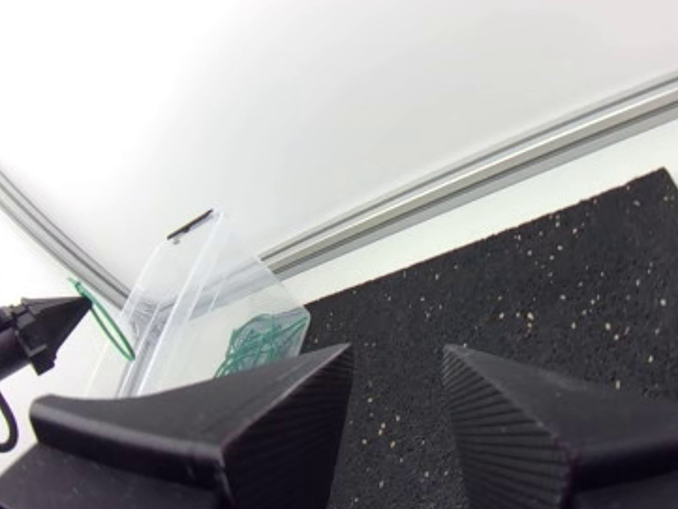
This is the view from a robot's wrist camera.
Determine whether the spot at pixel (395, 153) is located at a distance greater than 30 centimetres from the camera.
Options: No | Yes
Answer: Yes
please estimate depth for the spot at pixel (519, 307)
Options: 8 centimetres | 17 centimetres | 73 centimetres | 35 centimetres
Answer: 35 centimetres
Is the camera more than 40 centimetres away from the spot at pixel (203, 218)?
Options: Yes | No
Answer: Yes
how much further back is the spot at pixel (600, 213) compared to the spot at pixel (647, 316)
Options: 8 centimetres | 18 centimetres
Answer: 8 centimetres
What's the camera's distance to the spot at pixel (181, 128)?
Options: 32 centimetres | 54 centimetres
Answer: 54 centimetres
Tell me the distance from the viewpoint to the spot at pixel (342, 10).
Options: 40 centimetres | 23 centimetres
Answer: 40 centimetres
